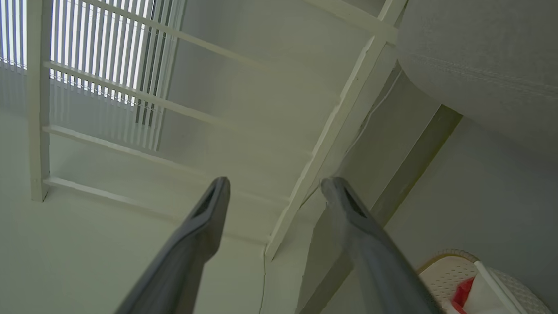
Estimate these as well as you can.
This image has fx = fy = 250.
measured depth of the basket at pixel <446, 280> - 44.6 cm
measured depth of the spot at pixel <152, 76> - 81.1 cm
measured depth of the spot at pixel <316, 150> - 79.9 cm
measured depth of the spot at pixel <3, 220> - 76.0 cm
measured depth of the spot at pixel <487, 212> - 49.8 cm
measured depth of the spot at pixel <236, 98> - 97.1 cm
